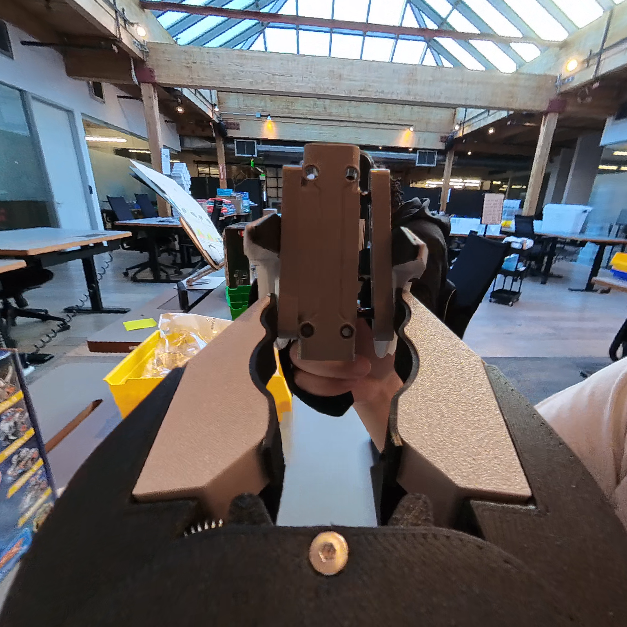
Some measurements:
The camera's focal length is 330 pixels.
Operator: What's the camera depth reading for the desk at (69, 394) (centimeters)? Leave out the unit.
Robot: 69.0
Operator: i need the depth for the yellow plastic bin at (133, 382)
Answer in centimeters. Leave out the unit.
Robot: 54.8
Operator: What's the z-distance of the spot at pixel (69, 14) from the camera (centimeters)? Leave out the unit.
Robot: 496.2
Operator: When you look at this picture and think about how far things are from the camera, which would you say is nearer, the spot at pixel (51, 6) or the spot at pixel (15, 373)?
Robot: spot at pixel (15, 373)
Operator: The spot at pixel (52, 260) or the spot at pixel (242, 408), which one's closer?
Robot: spot at pixel (242, 408)
